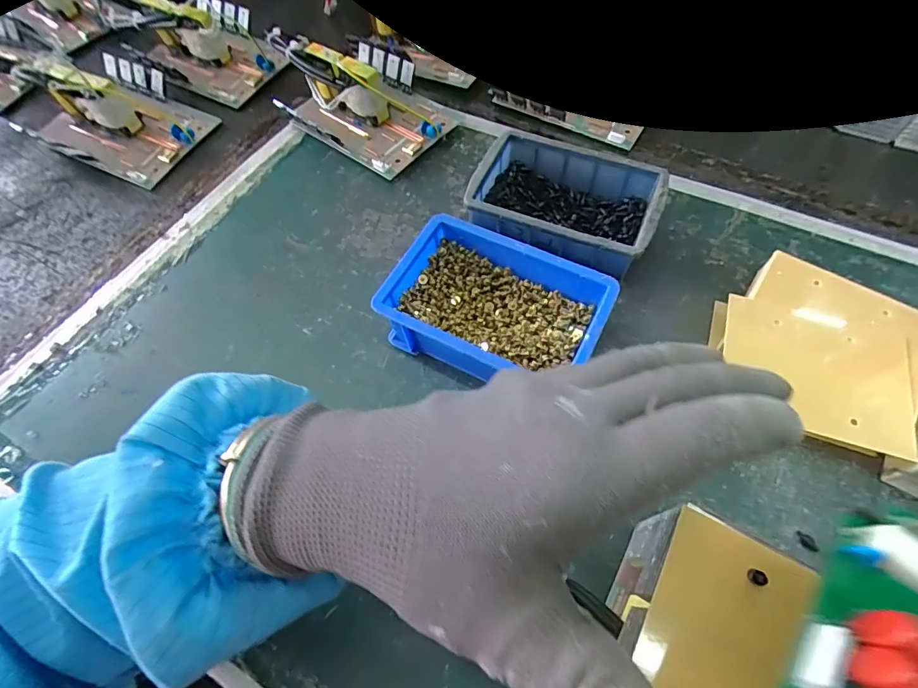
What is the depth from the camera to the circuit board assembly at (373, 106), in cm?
46.4
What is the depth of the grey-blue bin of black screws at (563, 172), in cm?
37.4
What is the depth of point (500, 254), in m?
0.30
